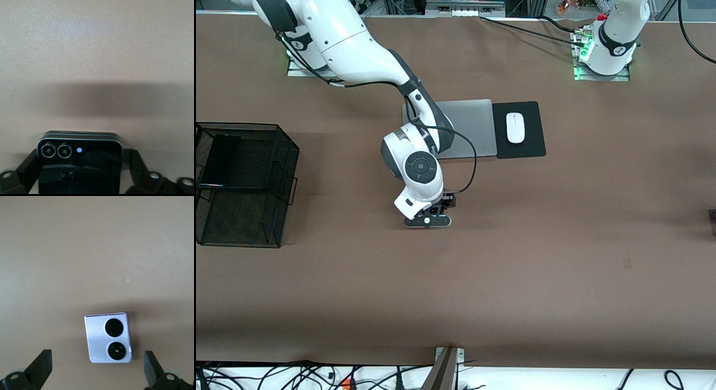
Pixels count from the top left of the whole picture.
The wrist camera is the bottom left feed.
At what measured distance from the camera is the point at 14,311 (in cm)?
33.1

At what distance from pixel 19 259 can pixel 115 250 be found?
0.19 metres

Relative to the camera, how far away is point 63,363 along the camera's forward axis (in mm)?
306

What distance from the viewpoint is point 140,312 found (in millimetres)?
258

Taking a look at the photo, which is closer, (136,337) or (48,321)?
(136,337)

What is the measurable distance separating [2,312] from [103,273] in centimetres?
23.0

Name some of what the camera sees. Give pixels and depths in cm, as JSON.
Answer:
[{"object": "lavender-white phone", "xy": [108, 338], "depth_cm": 26.1}]

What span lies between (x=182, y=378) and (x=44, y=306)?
10.77 inches

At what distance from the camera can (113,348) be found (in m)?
0.26

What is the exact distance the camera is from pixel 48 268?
0.992 feet

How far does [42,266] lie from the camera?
306 millimetres

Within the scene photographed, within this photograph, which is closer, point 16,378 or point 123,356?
point 16,378

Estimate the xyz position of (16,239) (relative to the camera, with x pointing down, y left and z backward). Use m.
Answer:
(-0.105, 0.159, -0.320)

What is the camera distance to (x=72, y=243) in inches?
11.27

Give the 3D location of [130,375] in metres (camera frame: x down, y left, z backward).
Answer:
(0.145, -0.059, -0.269)

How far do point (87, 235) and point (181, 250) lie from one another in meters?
0.16

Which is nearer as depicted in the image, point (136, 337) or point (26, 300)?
point (136, 337)

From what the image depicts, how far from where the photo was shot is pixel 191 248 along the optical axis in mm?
230
